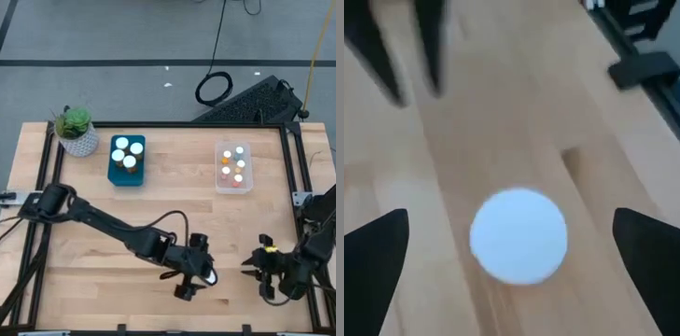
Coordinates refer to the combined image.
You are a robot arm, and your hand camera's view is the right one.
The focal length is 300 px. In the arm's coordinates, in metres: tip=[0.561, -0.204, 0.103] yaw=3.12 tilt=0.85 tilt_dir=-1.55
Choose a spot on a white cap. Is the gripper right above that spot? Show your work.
White cap: pixel (518, 236)
Where the gripper would land: (511, 245)
Offset right in the picture ≈ 0.003 m
Offset up in the picture ≈ 0.003 m
Picture right, in the arm's axes = (cos(yaw), sin(yaw)) = (cos(3.12), sin(3.12)) = (-1.000, 0.022)
Picture up, in the arm's axes = (-sin(yaw), cos(yaw)) = (-0.022, -1.000)
Move = offset right · picture right + offset up · picture up = 0.003 · (-1.000, 0.022) + 0.003 · (-0.022, -1.000) = (-0.003, -0.003) m
Target = tip + move = (0.561, -0.204) + (-0.003, -0.003) = (0.558, -0.207) m
Distance to move = √((-0.003)² + (-0.003)²) = 0.004 m
Lined up (within 0.02 m)? 0.004 < 0.02, so yes
